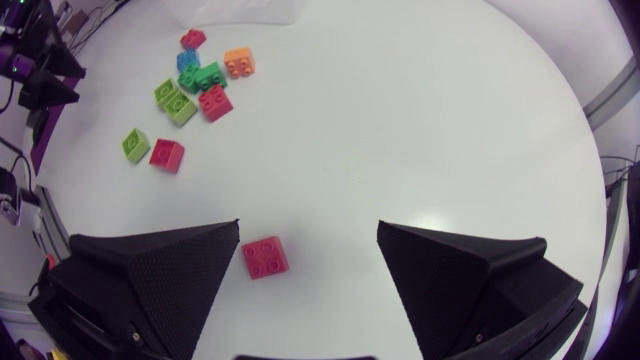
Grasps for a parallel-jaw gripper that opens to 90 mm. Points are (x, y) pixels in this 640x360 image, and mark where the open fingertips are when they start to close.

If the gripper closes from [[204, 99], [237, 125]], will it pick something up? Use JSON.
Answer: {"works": false, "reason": "blocked"}

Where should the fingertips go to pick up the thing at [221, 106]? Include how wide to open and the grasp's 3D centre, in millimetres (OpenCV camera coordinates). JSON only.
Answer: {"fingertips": [[201, 119], [235, 97]], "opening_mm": 48, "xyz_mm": [-108, -70, 243]}

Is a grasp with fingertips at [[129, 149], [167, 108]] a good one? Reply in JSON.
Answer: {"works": false, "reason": "blocked"}

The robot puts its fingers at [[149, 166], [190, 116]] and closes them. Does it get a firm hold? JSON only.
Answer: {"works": false, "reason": "misses"}

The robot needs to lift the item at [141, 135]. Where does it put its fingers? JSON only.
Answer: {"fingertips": [[126, 166], [152, 129]]}

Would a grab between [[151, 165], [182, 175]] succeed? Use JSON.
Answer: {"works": true}

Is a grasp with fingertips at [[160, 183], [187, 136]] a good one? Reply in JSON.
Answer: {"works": true}

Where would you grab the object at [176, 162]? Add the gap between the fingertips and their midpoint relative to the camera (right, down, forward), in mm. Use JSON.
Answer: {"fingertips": [[163, 193], [184, 128]], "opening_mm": 81, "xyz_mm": [-156, -10, 225]}

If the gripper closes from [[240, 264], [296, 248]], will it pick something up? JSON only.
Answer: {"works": true}

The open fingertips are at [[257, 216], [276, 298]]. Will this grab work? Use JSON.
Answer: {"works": true}

